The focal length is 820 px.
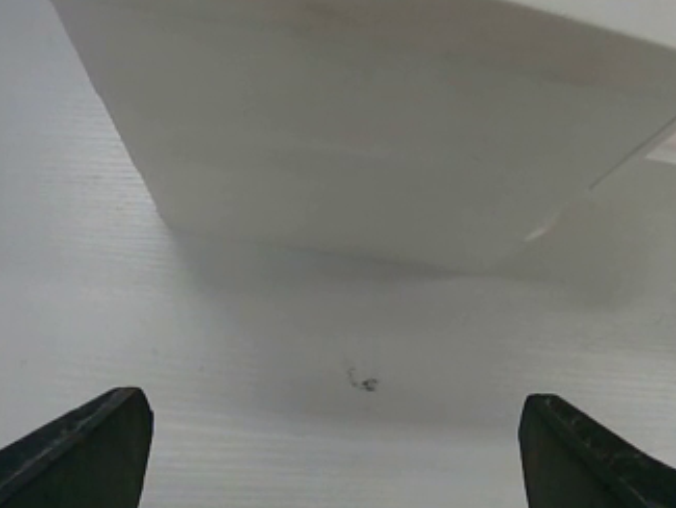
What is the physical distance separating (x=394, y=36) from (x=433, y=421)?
0.25 metres

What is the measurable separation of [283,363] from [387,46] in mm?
233

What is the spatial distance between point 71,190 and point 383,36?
26.5 centimetres

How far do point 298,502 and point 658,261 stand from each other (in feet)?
0.76

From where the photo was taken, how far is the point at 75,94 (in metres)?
0.43

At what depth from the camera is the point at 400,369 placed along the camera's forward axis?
0.41 metres

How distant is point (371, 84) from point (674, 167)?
0.414ft

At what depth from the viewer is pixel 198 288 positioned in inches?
16.30

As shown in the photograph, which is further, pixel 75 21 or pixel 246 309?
pixel 246 309

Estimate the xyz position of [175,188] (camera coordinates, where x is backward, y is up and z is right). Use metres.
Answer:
(-0.350, 0.027, -0.068)

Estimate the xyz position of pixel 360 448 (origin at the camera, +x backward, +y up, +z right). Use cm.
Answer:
(-40.2, -9.7, 1.2)

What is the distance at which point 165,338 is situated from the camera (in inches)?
16.02

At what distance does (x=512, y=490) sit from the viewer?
1.320 ft

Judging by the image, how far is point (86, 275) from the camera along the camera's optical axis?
41.1 centimetres

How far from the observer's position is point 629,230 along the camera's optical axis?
439 millimetres

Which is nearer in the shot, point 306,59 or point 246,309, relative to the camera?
point 306,59

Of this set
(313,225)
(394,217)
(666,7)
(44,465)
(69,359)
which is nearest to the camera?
(44,465)

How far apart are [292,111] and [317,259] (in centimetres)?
17.6

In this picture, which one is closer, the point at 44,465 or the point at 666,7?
the point at 44,465

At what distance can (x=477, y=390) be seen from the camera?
1.354ft

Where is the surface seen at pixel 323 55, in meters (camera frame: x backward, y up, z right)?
(-0.215, 0.051, -0.004)

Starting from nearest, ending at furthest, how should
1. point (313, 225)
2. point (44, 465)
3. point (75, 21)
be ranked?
point (44, 465) → point (75, 21) → point (313, 225)

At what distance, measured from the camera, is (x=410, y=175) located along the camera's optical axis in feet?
0.97
